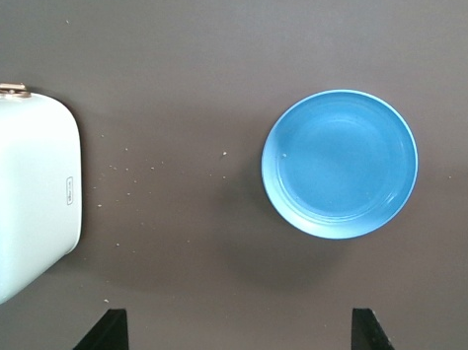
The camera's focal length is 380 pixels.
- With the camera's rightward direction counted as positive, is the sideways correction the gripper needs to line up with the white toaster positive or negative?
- Negative.
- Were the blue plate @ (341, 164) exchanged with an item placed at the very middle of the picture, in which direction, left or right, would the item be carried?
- Right.
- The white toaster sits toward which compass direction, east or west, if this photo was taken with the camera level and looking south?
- East.
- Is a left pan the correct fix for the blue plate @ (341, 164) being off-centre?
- No.
